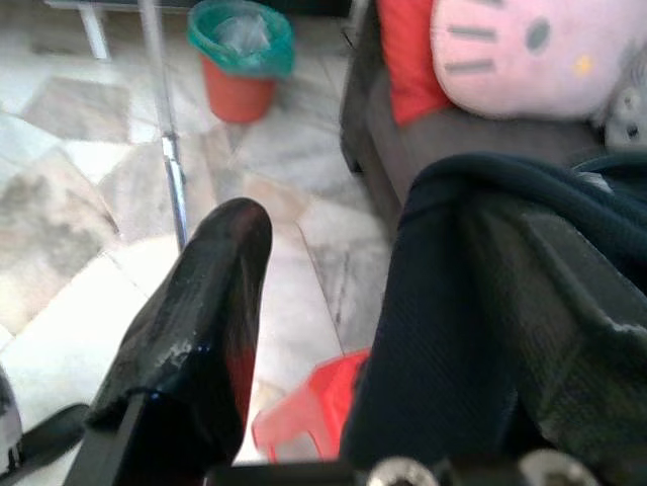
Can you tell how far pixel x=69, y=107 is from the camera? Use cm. ~105.5 centimeters
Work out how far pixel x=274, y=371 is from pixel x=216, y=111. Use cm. ~71.3 centimeters
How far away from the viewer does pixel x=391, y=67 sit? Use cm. ~68.5 centimeters
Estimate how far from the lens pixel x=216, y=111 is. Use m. ~1.118 meters
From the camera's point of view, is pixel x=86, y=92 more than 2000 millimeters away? Nope
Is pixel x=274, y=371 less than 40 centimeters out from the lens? Nope
